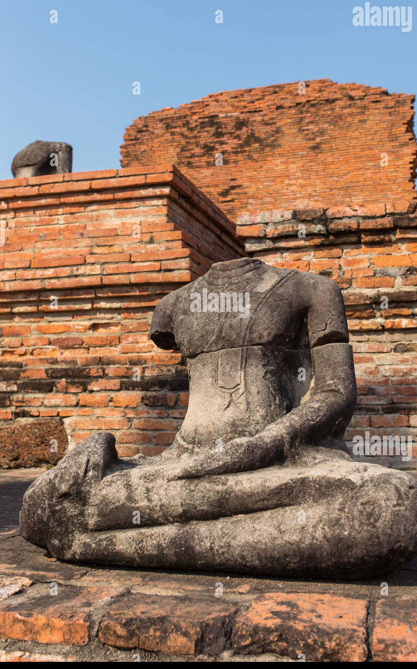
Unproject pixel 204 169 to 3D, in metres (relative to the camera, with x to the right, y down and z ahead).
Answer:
(-0.08, -3.60, 12.06)

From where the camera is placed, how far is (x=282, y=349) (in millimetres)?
2496

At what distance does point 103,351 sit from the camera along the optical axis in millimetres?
4826

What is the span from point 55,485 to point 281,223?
3.51 meters

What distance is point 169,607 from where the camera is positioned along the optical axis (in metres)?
1.64

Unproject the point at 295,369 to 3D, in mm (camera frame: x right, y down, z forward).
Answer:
(402, 161, 2560)

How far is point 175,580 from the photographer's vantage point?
195 cm

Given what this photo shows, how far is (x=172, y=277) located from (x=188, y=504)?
9.31 ft

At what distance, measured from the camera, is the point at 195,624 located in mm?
1505

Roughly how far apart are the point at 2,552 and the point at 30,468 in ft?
8.49

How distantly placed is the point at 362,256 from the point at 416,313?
2.25ft

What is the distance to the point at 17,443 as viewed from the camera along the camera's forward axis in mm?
4865

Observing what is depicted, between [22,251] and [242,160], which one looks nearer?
[22,251]

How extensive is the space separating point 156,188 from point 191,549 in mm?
3494

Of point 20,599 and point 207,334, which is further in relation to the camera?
point 207,334

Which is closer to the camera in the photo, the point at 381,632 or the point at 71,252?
the point at 381,632

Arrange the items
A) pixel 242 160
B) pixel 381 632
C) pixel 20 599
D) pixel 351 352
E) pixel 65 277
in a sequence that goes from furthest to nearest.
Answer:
1. pixel 242 160
2. pixel 65 277
3. pixel 351 352
4. pixel 20 599
5. pixel 381 632

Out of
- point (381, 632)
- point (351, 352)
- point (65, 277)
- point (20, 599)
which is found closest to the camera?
point (381, 632)

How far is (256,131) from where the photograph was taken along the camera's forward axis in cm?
1182

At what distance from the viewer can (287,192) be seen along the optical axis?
11.4m

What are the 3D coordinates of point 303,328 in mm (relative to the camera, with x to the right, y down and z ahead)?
(441, -27, 2577)

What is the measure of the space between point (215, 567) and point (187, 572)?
0.14 metres

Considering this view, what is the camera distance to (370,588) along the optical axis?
1.80 m
